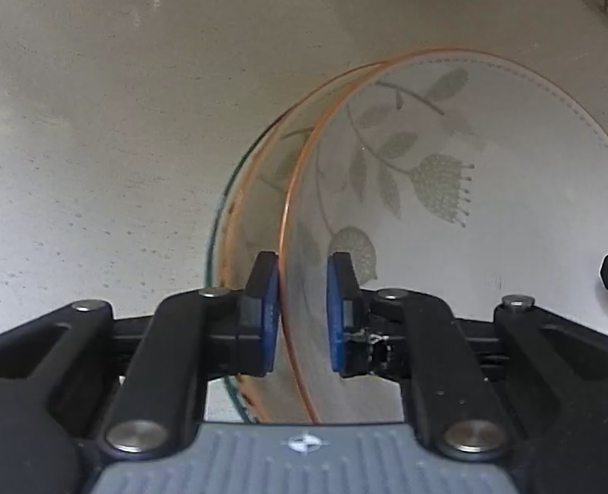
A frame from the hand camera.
- range to the pale countertop at x=3, y=73: 20.9 centimetres
- deeper of pixel x=330, y=138 and pixel x=490, y=272: pixel x=490, y=272
- Euclidean pixel x=395, y=11–the pale countertop at x=3, y=73: 19.9 centimetres
